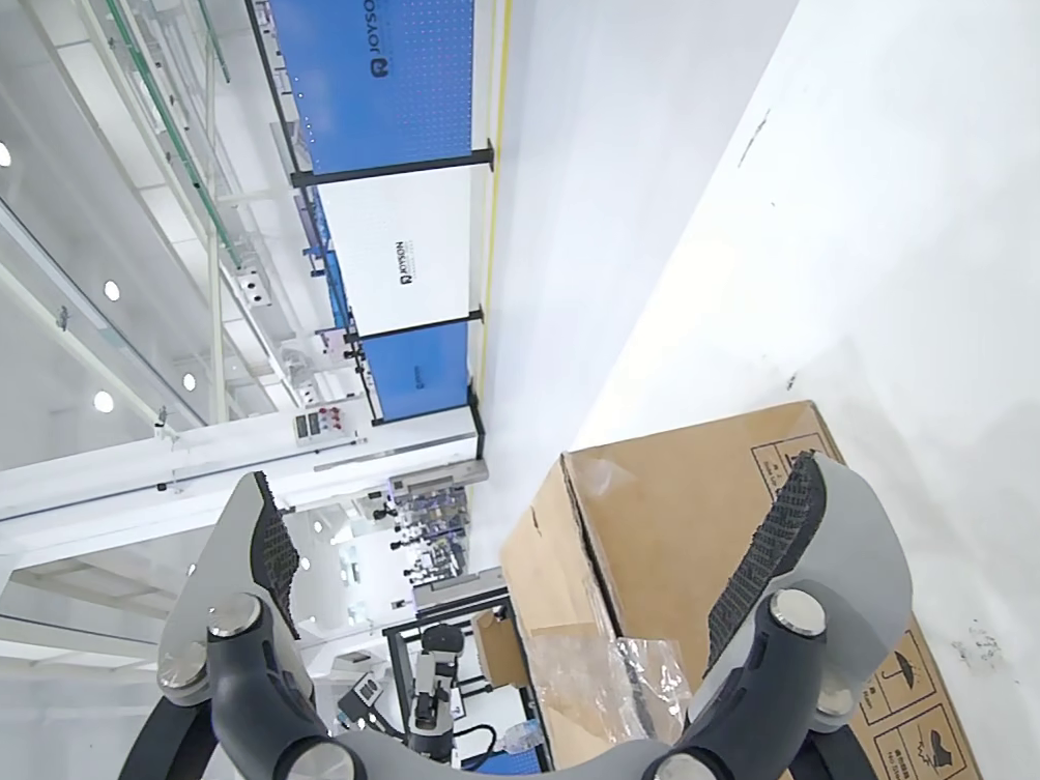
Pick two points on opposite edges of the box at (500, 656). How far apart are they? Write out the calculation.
True span ~ 21.8 cm
Edges: (490, 611), (506, 683)
Span in the image = sqrt((506 - 490)**2 + (683 - 611)**2) = 74 px
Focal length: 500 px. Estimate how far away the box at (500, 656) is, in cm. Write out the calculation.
Distance = focal length * true span / span in the image = 500 * 21.8 / 74 = 147.3 cm
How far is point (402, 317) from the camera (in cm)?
396.0
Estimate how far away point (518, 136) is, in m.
2.468
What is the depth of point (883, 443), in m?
0.246
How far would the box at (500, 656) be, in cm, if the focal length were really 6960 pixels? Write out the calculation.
Distance = focal length * true span / span in the image = 6960 * 21.8 / 74 = 2050.4 cm
